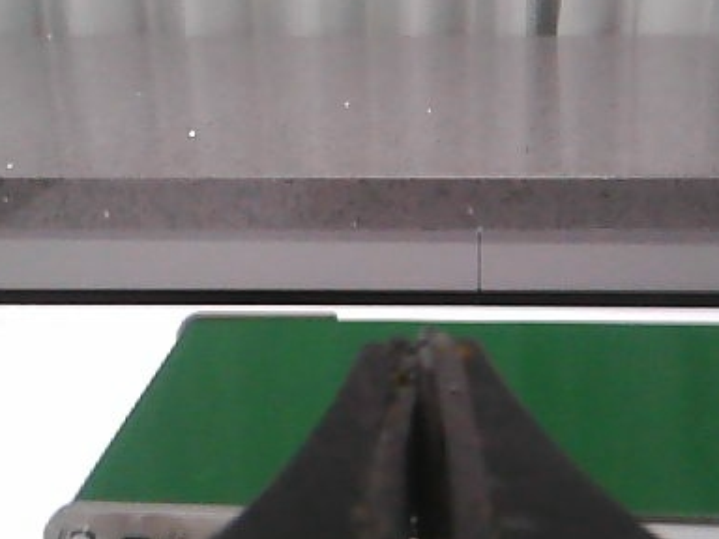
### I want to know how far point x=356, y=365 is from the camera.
111mm.

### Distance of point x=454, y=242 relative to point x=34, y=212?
291mm.

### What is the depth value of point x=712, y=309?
643mm.

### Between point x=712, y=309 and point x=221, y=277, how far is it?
349mm.

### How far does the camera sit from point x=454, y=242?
638mm.

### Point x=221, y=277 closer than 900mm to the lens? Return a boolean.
True

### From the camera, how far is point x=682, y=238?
624mm.

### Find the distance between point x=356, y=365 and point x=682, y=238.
560mm.

